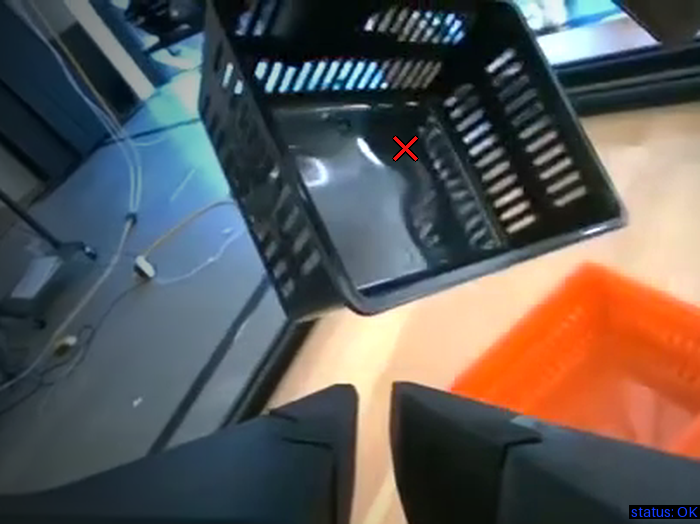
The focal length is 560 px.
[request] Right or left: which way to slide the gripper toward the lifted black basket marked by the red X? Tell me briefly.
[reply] Easy: right.
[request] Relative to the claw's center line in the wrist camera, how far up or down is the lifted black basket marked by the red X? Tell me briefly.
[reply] 1.6 inches up.
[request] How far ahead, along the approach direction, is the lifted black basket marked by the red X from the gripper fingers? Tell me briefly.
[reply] Estimated 6.8 inches.
